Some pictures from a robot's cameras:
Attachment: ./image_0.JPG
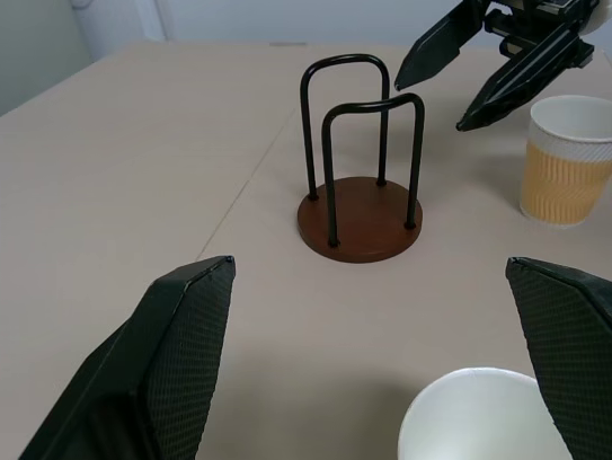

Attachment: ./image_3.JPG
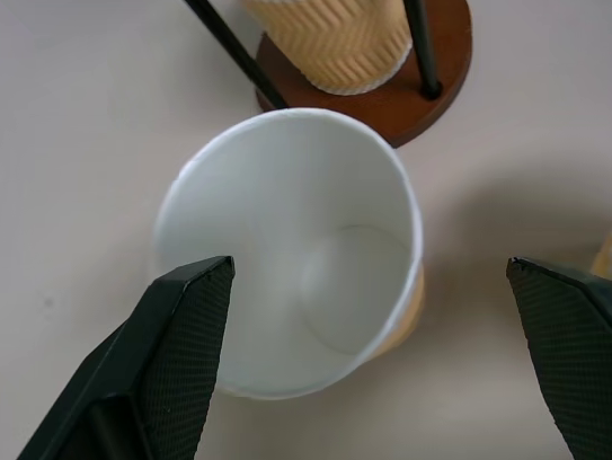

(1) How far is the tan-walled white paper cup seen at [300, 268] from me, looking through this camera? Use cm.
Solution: about 19.3 cm
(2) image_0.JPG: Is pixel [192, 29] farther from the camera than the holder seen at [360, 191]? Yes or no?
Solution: yes
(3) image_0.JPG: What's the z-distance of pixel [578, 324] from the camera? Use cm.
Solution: about 7.2 cm
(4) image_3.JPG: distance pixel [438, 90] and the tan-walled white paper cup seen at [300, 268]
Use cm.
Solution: about 9.9 cm
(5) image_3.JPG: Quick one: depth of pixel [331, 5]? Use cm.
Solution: about 14.9 cm
